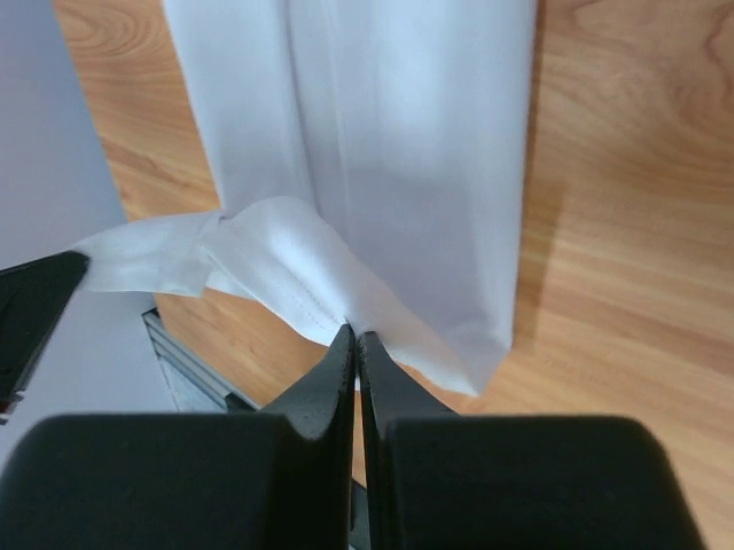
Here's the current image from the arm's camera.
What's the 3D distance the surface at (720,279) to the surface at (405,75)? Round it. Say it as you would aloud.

fourteen centimetres

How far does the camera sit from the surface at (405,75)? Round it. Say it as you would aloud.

nineteen centimetres

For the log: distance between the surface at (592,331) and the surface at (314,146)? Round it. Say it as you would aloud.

seventeen centimetres

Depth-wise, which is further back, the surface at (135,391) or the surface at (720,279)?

the surface at (135,391)

